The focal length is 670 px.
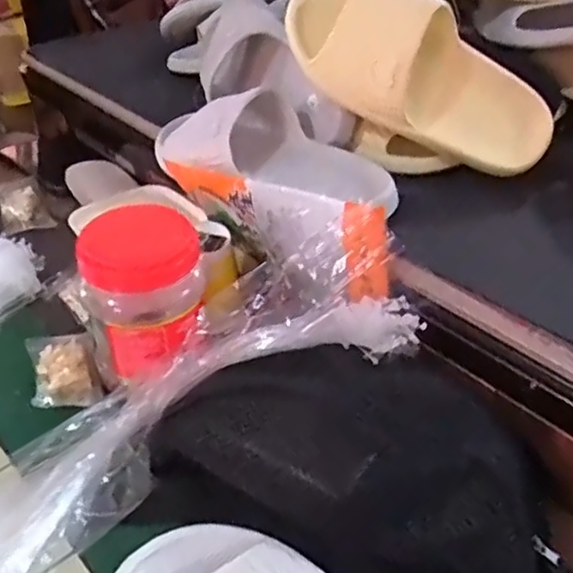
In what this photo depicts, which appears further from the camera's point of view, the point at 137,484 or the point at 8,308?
the point at 8,308

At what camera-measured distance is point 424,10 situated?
0.515 meters

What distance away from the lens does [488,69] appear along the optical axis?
0.544 metres

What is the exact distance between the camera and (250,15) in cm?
69.4

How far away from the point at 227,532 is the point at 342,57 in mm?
374

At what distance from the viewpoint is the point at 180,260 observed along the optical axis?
19.30 inches

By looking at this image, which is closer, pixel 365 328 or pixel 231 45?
pixel 365 328

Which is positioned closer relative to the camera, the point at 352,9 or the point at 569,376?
the point at 569,376

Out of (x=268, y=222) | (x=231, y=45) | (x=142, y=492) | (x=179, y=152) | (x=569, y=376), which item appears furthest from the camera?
(x=231, y=45)

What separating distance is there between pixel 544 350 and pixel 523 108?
236 millimetres

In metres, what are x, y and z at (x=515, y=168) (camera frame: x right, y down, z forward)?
(0.198, -0.102, 0.565)

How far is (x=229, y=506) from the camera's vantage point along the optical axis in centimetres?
43.6

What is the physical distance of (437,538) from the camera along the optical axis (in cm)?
40.5

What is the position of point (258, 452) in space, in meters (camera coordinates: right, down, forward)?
(-0.018, 0.106, 0.430)

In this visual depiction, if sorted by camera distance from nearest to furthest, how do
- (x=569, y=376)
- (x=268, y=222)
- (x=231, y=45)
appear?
(x=569, y=376) → (x=268, y=222) → (x=231, y=45)

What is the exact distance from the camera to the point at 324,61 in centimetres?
55.3

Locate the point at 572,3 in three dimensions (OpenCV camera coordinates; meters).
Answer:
(0.281, -0.277, 0.631)

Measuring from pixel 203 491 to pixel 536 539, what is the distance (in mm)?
208

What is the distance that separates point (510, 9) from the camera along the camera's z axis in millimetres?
609

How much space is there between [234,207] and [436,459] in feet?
0.855

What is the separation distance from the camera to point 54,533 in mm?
425

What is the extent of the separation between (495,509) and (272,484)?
137 mm

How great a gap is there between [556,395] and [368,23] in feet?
1.065
